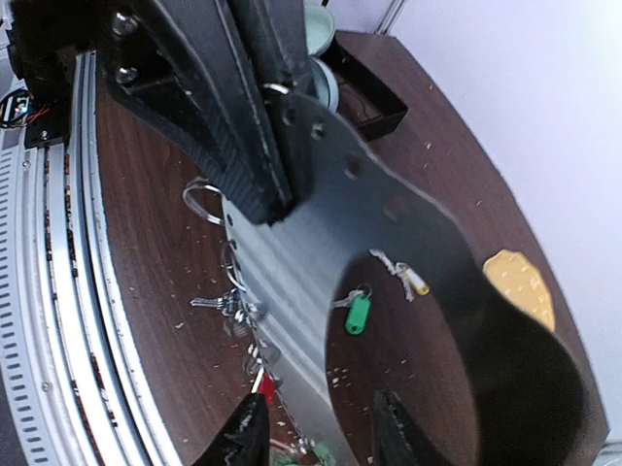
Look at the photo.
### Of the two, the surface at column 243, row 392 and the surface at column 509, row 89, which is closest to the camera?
surface at column 243, row 392

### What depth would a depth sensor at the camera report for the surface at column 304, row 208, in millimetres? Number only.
77

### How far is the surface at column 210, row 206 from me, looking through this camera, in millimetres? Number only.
374

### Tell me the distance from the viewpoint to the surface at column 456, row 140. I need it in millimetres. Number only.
608

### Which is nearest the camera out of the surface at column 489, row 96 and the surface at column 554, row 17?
surface at column 554, row 17

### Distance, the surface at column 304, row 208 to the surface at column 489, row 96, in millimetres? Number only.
691

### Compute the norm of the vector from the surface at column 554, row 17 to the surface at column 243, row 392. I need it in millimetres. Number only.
760

